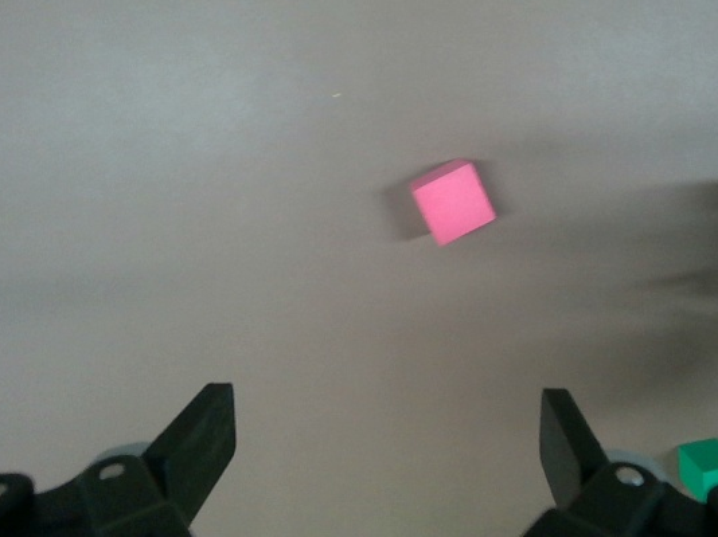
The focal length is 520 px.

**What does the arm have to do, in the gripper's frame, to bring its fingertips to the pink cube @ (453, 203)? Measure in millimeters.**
40 millimeters to the right, 50 millimeters up and 329 millimeters forward in the gripper frame.

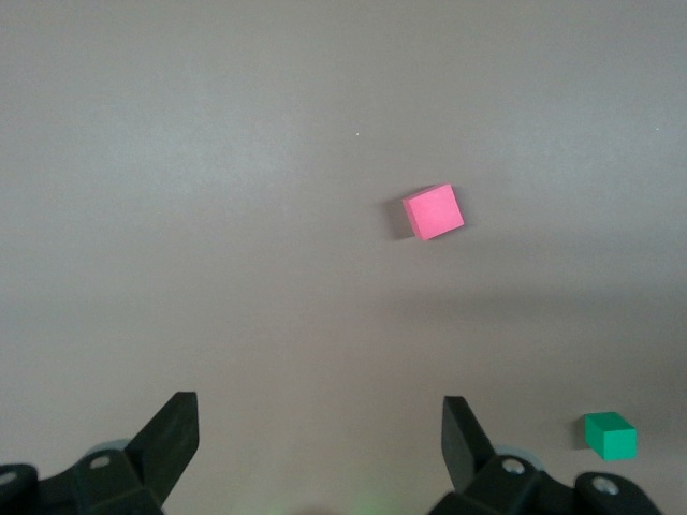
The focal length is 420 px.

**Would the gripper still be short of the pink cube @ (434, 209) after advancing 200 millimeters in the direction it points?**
Yes

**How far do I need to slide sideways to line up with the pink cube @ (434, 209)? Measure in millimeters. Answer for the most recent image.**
About 126 millimeters to the right.

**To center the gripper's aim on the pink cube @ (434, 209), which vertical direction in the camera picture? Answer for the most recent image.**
Up, in its own frame.

